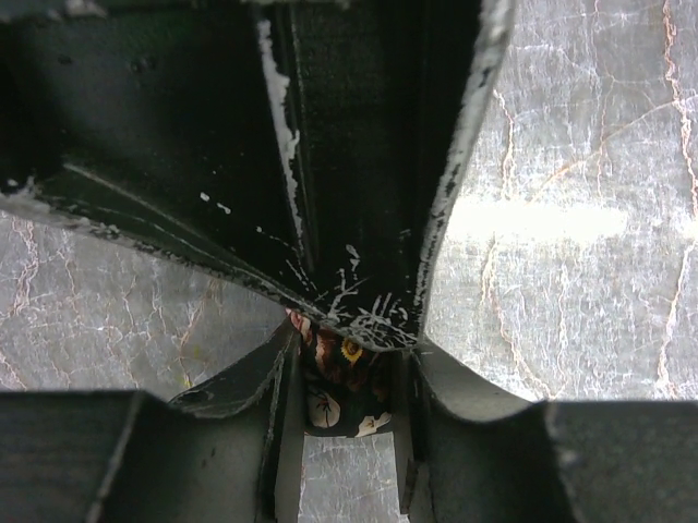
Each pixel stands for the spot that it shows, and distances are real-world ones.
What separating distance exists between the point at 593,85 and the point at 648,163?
0.119 feet

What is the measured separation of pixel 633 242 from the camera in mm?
160

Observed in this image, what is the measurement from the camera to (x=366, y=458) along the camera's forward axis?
15.9cm

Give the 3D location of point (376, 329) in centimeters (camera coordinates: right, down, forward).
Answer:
(0.5, 1.4, 9.3)

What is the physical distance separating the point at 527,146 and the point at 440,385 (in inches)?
4.55

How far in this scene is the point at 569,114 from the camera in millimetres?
162

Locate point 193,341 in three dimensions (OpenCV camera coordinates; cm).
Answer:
(-6.1, 3.0, 16.1)

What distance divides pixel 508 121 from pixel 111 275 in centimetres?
16.2

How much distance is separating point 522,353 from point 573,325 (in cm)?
2.2

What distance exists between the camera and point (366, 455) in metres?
0.159

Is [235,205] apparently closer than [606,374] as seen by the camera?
Yes

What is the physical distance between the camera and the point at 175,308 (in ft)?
0.530

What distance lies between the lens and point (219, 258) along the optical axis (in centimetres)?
7.3

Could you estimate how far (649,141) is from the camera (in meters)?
0.161

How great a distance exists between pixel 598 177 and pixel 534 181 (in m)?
0.024

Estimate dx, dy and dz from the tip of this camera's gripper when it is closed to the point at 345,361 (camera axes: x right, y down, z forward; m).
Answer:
(-0.001, 0.010, -0.025)

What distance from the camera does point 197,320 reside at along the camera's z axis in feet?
0.529

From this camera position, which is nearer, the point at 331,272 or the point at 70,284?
the point at 331,272

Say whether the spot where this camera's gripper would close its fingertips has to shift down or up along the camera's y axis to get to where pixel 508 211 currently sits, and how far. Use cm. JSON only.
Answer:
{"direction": "up", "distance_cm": 3.8}

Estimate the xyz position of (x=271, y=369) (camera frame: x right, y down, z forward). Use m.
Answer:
(-0.018, 0.023, 0.091)

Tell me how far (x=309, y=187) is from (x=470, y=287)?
111 mm

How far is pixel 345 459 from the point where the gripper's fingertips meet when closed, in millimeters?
56

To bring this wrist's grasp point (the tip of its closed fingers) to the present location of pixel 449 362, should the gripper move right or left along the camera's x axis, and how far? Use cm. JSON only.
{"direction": "right", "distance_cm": 2.3}

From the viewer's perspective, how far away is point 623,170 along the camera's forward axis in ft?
0.527

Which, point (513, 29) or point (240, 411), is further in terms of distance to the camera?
point (513, 29)
